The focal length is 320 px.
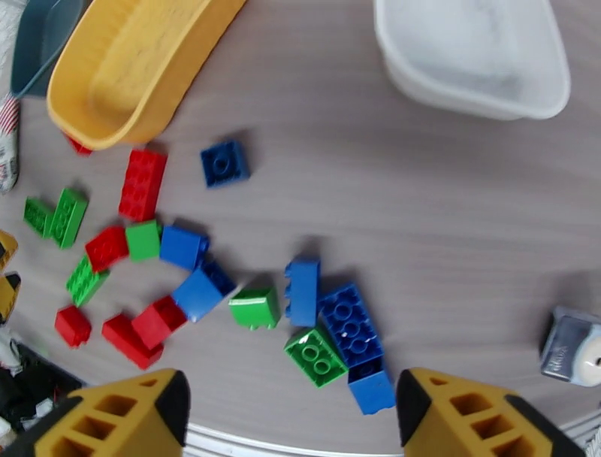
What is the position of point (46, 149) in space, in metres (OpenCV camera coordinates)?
(-0.336, -0.111, 0.302)

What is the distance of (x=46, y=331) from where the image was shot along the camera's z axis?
334mm

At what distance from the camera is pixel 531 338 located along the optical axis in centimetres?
22.6

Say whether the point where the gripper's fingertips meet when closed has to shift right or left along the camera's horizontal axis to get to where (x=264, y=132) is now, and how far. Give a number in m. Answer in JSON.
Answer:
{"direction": "left", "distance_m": 0.030}

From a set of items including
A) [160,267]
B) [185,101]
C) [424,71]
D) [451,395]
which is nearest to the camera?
[451,395]

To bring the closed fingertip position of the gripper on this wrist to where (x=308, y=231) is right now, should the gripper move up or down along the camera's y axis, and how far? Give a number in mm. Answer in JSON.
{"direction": "up", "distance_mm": 50}

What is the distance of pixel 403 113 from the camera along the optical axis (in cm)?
23.1

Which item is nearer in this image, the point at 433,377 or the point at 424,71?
the point at 433,377

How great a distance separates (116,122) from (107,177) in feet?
0.192

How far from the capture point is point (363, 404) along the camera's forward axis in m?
0.228

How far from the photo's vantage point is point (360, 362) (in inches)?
9.16

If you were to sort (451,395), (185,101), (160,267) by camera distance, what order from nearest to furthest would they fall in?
(451,395), (185,101), (160,267)

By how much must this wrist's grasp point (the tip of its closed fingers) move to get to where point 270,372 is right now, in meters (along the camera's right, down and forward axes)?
(-0.027, 0.080, 0.182)

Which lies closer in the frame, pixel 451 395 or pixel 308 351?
pixel 451 395

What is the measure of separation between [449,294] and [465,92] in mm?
160

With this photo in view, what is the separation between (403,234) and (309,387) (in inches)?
6.30

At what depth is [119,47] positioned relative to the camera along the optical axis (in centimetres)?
26.4

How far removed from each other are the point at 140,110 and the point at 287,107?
118mm

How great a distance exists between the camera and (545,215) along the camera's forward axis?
0.705ft

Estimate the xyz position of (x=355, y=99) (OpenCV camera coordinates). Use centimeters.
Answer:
(4.6, -10.7, 23.6)

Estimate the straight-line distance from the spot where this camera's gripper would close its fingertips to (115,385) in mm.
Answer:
58

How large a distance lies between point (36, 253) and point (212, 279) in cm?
30.4

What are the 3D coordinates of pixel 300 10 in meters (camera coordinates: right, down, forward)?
(0.002, -0.202, 0.234)

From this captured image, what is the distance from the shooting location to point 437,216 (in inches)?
9.22

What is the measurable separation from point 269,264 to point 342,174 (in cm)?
9.3

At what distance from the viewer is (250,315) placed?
23.9 cm
